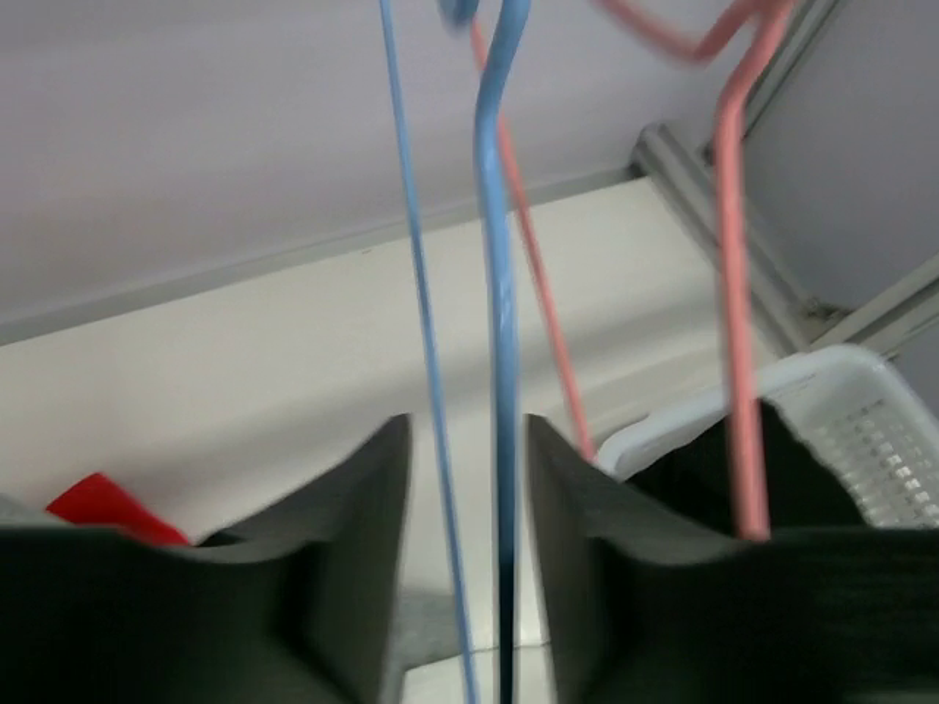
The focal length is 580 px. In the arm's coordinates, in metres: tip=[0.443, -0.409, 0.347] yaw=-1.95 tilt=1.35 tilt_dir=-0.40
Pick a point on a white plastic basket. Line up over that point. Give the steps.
White plastic basket: at (842, 399)
Going straight down, the gripper lands at: (437, 574)
Error right in the image ≈ 0.326 m
Error up in the image ≈ 0.128 m
Image right, in the arm's axes = (cos(yaw), sin(yaw)) = (cos(-1.95), sin(-1.95)) = (-0.370, -0.929)
Image up, in the arm's axes = (-sin(yaw), cos(yaw)) = (0.929, -0.370)
Move = error right × image right + error up × image up = 0.326 × (-0.370, -0.929) + 0.128 × (0.929, -0.370) = (-0.002, -0.350) m
New position = tip + move = (0.443, -0.409) + (-0.002, -0.350) = (0.441, -0.759) m
Distance to move = √((-0.002)² + (-0.350)²) = 0.350 m
Already lined up (within 0.02 m)? 0.350 ≥ 0.02, so no
